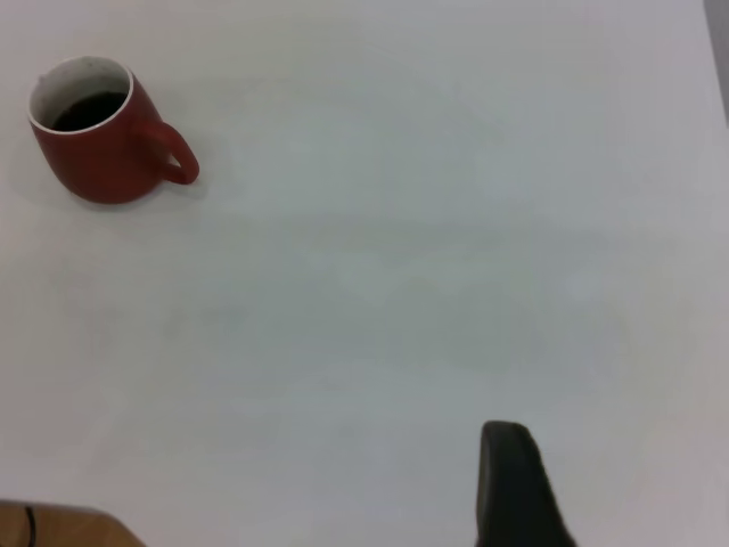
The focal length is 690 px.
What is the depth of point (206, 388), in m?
0.50
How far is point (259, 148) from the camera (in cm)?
60.4
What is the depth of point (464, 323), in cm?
52.2
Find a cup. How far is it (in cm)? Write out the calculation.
Pixel: (97, 154)
Edges: (56, 176), (151, 102)
Apparent size = sqrt((151 - 56)**2 + (176 - 102)**2) = 120 px
Real size ~ 9.8 cm
Distance = focal length * real size / apparent size = 690 * 9.8 / 120 = 56.4 cm
